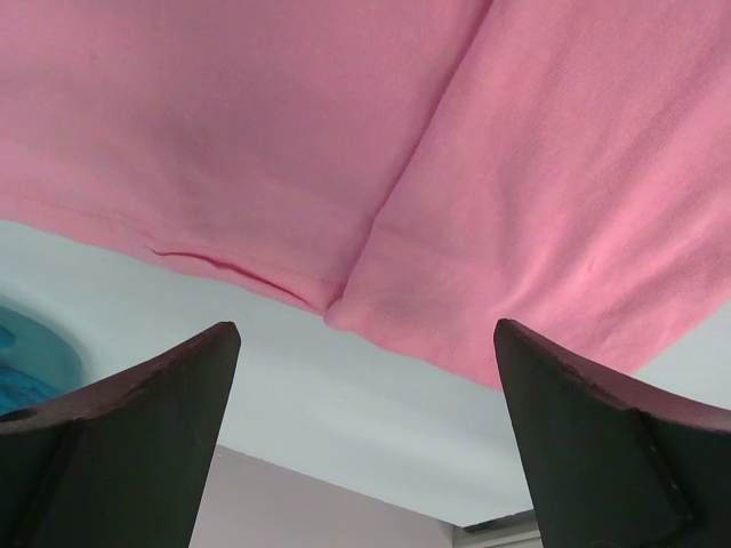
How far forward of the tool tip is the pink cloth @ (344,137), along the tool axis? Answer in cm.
4.7 centimeters forward.
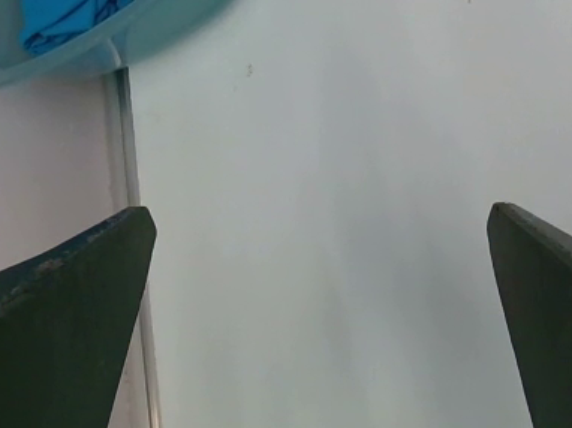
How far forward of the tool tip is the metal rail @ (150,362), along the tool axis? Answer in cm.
5.1 centimeters forward.
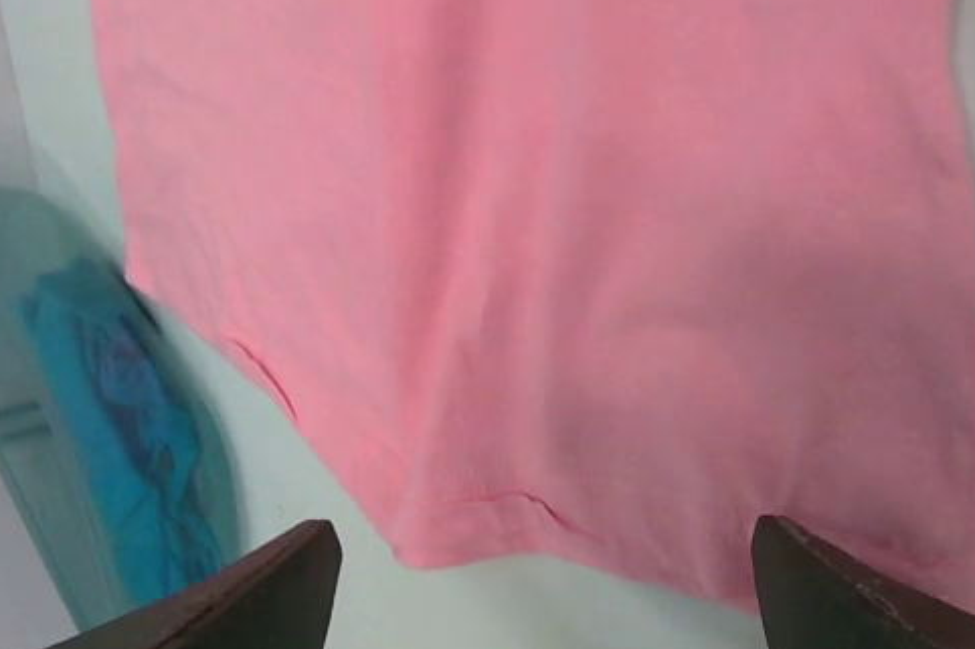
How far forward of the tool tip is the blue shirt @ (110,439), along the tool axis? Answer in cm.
20.7 centimeters forward.
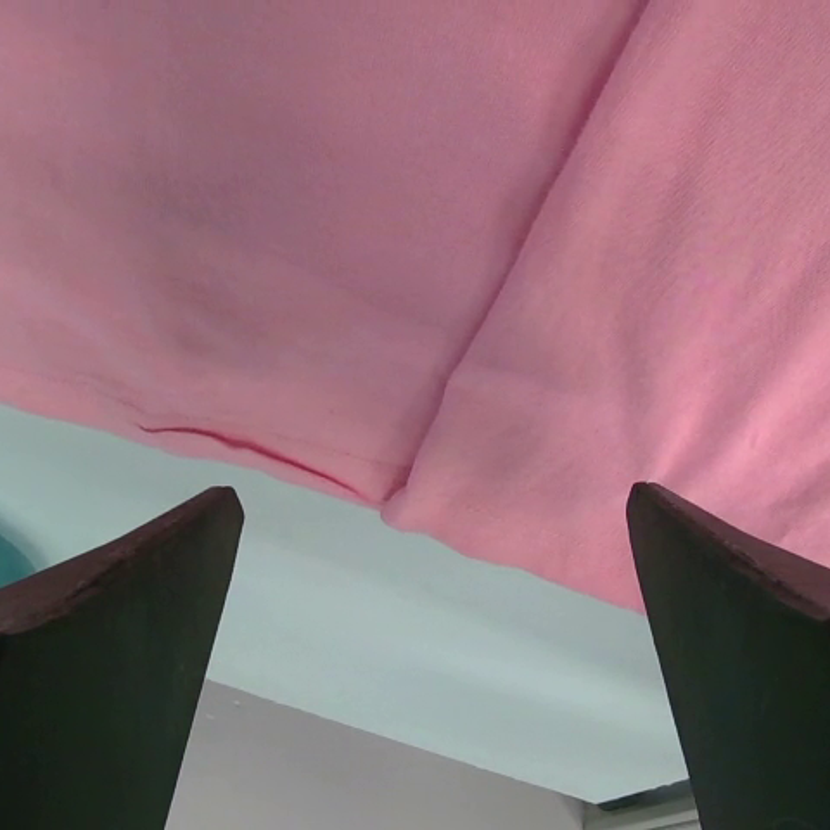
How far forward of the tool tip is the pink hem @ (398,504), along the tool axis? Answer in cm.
3.6 centimeters forward.
